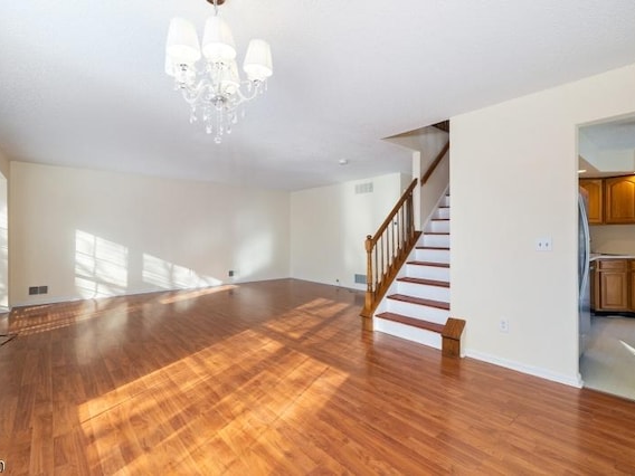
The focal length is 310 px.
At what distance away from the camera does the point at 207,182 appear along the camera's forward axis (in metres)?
6.98

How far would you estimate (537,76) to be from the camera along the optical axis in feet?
8.08

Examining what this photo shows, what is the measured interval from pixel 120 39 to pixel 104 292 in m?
5.22

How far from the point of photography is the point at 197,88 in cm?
202

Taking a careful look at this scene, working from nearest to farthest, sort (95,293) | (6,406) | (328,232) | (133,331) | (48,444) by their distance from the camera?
1. (48,444)
2. (6,406)
3. (133,331)
4. (95,293)
5. (328,232)

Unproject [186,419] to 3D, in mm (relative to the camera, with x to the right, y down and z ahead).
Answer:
(-861, 1184, 1999)

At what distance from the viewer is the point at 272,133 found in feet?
12.2

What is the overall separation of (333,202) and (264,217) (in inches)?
73.7

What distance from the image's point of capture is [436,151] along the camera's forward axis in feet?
16.7

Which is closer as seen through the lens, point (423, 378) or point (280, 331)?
point (423, 378)

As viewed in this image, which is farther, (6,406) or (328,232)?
(328,232)

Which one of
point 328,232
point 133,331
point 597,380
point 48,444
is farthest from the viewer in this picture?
point 328,232

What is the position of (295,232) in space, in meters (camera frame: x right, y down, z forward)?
(-0.62, -0.14, 8.48)

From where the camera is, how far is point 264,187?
7.77 metres

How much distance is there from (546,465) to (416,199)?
3.43 m

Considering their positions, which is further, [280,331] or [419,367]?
[280,331]

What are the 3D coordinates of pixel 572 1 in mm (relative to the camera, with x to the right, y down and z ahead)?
(1314, -1223, 1684)

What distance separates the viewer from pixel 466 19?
180 centimetres

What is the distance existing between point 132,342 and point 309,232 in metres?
5.20

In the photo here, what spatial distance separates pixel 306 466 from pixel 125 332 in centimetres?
312

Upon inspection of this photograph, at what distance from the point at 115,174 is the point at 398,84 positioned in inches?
219

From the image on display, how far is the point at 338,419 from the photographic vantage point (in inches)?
80.4

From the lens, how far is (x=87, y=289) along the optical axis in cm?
551
